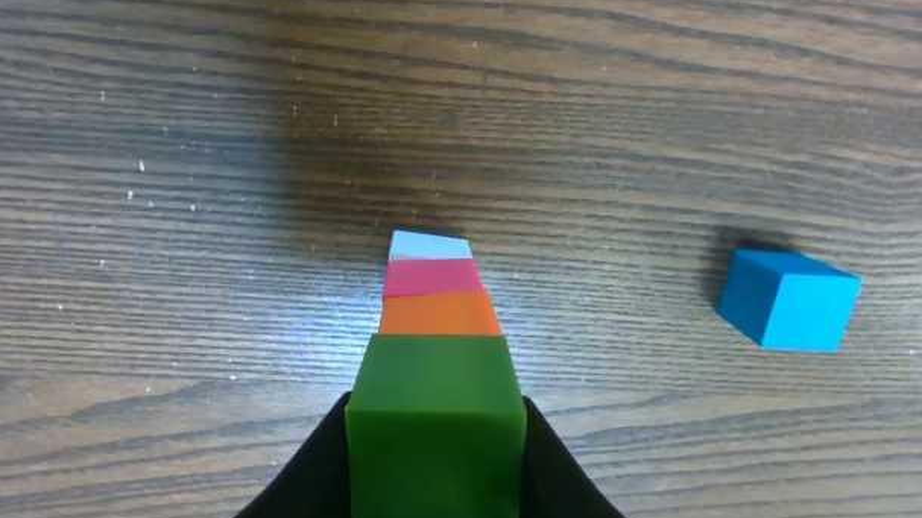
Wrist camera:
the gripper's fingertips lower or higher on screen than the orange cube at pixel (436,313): lower
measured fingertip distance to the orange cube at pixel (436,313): 1 inch
